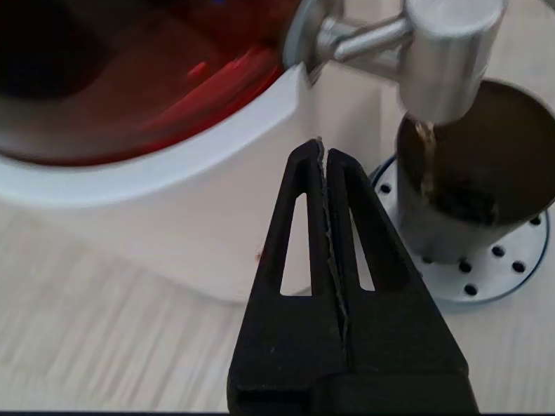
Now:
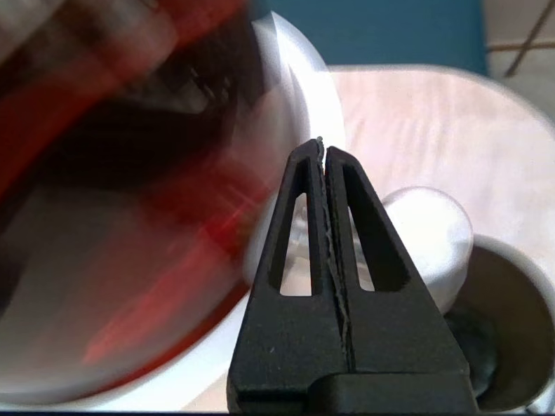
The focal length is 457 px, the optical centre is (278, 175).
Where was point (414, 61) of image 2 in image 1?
out of view
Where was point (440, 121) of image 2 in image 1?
hidden
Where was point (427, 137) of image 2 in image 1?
hidden
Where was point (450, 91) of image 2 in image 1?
out of view
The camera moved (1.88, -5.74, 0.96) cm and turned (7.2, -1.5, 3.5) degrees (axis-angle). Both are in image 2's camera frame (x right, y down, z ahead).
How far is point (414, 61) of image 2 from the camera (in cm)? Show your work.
Match in image 1: out of view, so can't triangulate
Depth ≈ 86.9 cm
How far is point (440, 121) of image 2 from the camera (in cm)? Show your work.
Match in image 1: hidden, so can't triangulate
Depth ≈ 46.1 cm
